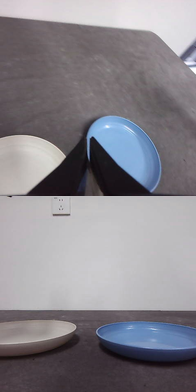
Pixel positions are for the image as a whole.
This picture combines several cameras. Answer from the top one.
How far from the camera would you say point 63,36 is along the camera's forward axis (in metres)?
0.697

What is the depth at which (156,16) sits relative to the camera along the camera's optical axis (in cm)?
103.7

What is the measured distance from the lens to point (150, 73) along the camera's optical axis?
810 mm

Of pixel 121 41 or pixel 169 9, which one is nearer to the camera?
pixel 121 41

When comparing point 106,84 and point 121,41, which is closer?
point 106,84

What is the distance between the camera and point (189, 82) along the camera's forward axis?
0.916 meters

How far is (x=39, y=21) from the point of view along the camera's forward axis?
69.5cm

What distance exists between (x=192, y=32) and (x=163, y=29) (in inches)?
13.23

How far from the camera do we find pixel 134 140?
1.678 ft

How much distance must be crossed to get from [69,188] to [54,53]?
0.588 metres

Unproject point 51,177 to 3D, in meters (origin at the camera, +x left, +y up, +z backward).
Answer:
(0.019, -0.033, -0.076)

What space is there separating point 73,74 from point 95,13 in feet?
1.219

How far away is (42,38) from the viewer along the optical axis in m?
0.636

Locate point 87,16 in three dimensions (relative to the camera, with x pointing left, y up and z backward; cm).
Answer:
(4.6, 35.0, -80.0)

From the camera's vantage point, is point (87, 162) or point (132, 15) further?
point (132, 15)

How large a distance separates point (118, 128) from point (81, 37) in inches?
16.87

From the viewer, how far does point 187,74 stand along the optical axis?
3.158ft
